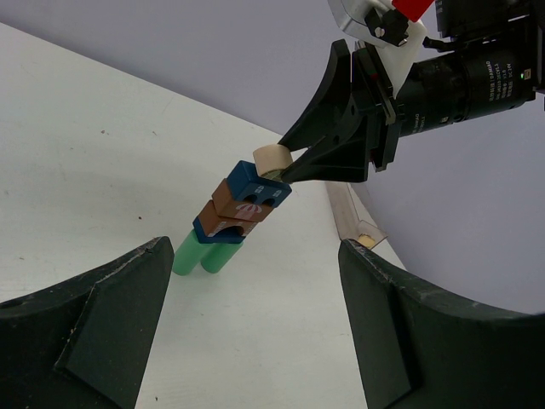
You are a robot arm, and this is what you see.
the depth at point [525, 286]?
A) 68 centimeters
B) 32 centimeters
A
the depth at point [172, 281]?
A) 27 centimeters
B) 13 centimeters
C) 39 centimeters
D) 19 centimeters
C
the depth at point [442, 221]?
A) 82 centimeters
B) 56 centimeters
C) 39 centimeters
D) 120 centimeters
A
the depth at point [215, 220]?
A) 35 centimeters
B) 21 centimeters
A
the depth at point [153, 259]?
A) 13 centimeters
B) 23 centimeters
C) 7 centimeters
A
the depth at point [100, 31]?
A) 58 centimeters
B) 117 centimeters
A
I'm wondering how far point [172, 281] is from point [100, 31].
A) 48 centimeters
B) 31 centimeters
A
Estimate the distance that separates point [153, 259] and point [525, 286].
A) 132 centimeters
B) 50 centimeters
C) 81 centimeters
C
